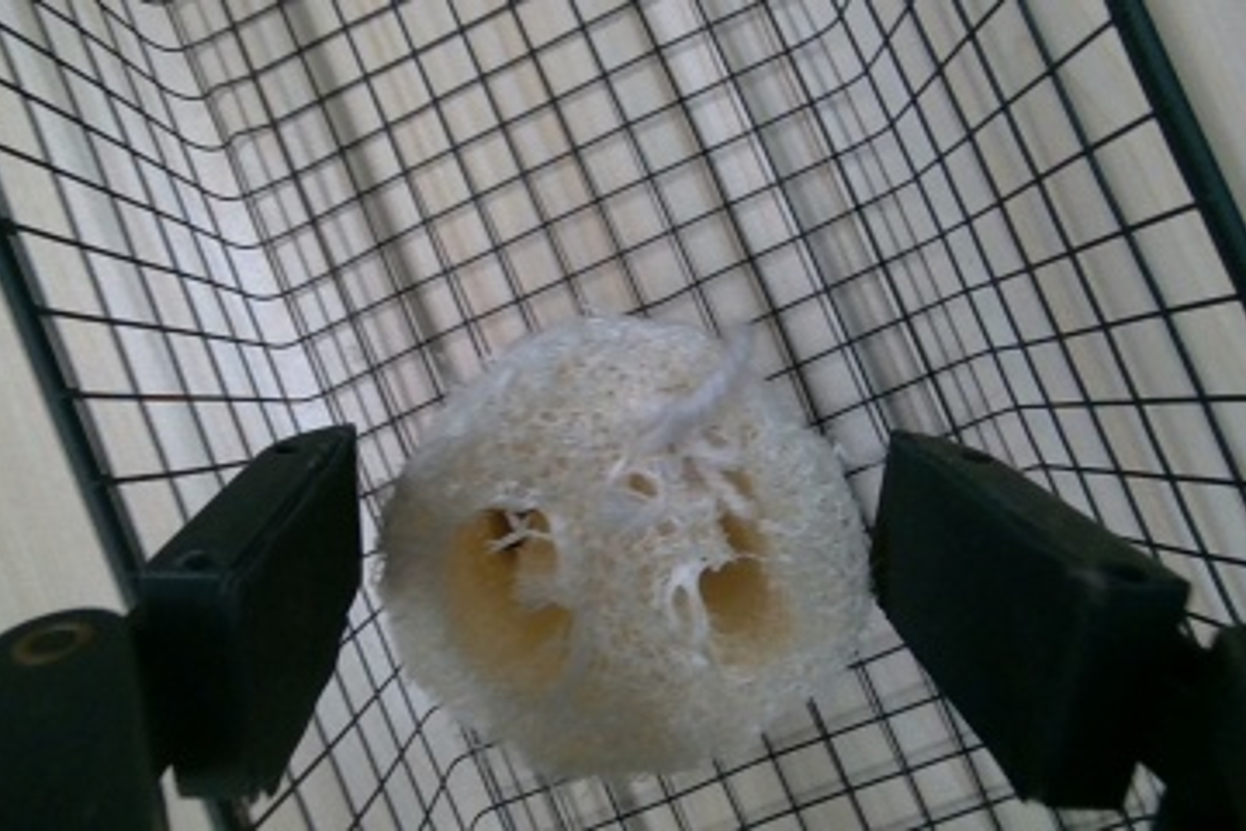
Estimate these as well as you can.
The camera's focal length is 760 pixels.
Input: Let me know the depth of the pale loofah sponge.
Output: Around 3 inches.
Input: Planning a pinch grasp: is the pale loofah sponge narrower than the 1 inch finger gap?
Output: Nope.
